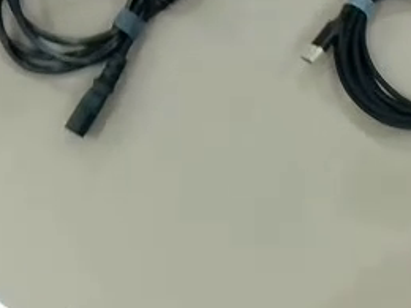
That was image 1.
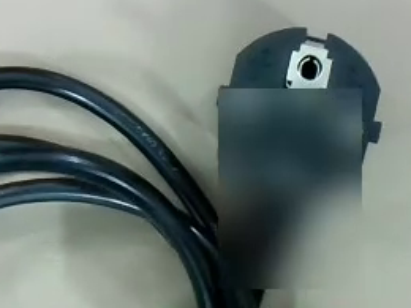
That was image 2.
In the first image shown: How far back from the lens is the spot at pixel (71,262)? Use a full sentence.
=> The estimated depth of the spot at pixel (71,262) from the camera is 40.7 cm.
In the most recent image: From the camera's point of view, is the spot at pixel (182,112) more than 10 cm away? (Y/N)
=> Y
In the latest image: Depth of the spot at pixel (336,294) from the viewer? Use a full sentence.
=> Looking through the camera, the spot at pixel (336,294) is about 15.9 cm away.
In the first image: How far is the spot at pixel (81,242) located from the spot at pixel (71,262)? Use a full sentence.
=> A string stretched from the spot at pixel (81,242) to the spot at pixel (71,262) would measure 1.7 cm.
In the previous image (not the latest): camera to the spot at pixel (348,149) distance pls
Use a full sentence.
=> In camera coordinates, the spot at pixel (348,149) has a depth of 39.9 cm.
